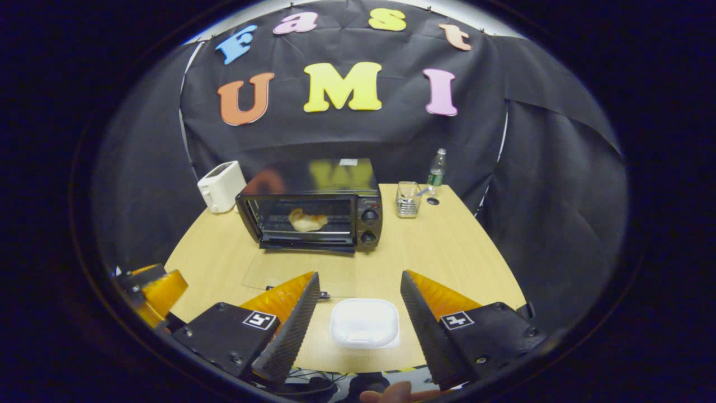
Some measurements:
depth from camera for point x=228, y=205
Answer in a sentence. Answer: The camera depth at point x=228, y=205 is 58.0 cm.
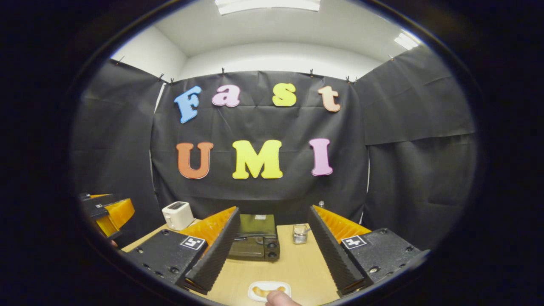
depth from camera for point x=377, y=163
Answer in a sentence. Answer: The camera depth at point x=377, y=163 is 86.1 cm.
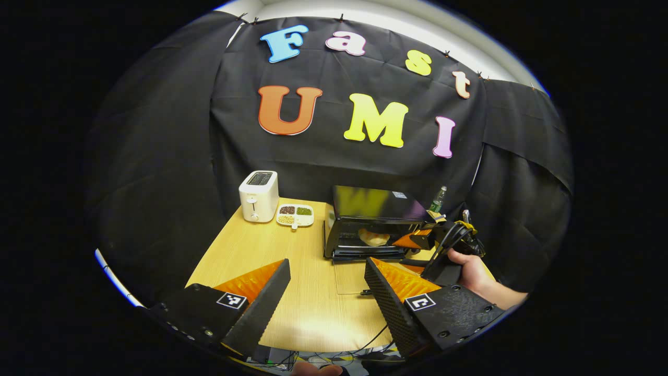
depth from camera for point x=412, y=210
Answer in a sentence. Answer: The camera depth at point x=412, y=210 is 44.8 cm.
